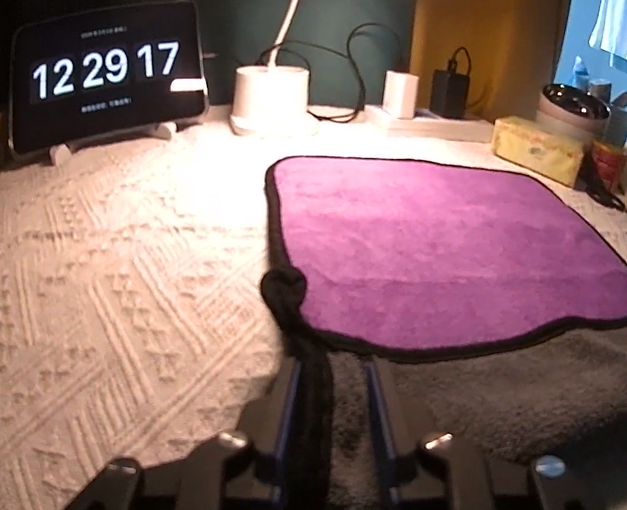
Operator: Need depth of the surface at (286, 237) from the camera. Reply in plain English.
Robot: The estimated depth of the surface at (286, 237) from the camera is 0.22 meters.
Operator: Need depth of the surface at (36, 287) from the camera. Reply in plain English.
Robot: The estimated depth of the surface at (36, 287) from the camera is 0.17 meters.
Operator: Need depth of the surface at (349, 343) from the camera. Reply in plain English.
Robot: The estimated depth of the surface at (349, 343) from the camera is 0.16 meters.
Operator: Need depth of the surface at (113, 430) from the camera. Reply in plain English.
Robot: The estimated depth of the surface at (113, 430) from the camera is 0.12 meters.
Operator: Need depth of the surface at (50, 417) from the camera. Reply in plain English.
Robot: The estimated depth of the surface at (50, 417) from the camera is 0.11 meters.
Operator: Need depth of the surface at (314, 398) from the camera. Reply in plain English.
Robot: The estimated depth of the surface at (314, 398) from the camera is 0.12 meters.
